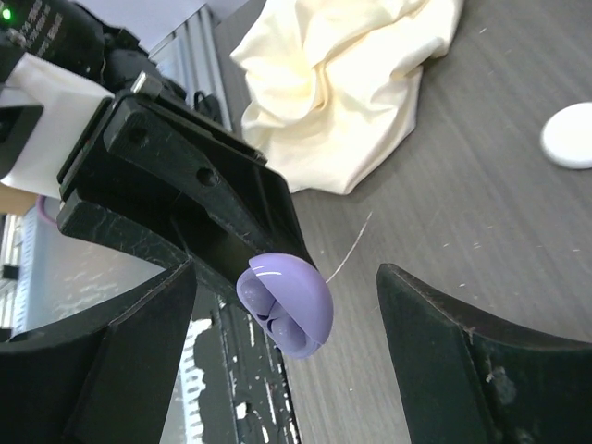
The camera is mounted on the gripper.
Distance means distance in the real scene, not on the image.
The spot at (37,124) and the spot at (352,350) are 27.0cm apart.
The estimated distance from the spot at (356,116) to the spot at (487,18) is 15.4cm.
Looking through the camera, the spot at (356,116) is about 33.6cm away.
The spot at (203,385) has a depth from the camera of 37.6cm.
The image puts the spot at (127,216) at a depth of 16.6cm.
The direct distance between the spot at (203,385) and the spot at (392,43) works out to 38.1cm.
